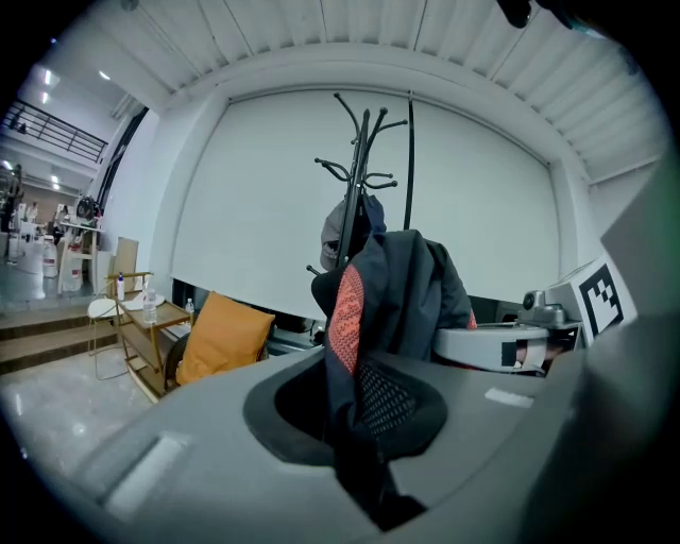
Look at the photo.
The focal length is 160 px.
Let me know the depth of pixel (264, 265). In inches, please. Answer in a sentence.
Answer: The z-distance from the camera to pixel (264, 265) is 36.3 in.
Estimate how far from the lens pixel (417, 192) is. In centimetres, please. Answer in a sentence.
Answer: Pixel (417, 192) lies at roughly 87.1 cm from the camera.
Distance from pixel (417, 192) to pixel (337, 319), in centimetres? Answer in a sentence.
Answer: In the real scene, pixel (337, 319) and pixel (417, 192) are separated by 103.6 cm, point to point.
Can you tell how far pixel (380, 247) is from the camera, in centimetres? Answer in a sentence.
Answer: The distance from the camera to pixel (380, 247) is 11.7 cm.
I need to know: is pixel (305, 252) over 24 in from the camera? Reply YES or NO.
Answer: YES
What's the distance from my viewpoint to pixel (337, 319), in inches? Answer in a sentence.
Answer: Pixel (337, 319) appears at a camera distance of 3.7 in.
